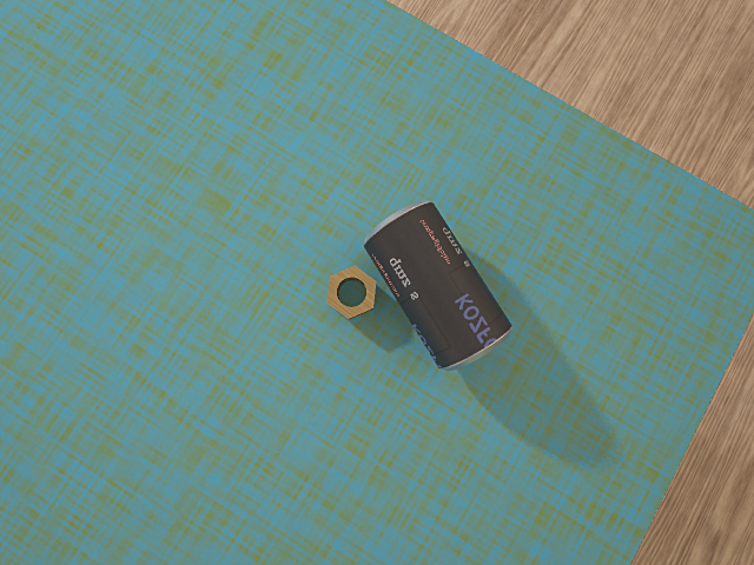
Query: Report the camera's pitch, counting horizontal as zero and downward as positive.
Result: 83 deg
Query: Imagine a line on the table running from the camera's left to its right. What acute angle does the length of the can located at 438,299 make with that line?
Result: 59 deg
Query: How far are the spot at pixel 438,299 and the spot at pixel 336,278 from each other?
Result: 9cm
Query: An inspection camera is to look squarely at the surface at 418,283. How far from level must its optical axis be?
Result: 61 deg
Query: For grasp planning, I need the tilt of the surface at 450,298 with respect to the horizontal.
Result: 5 deg
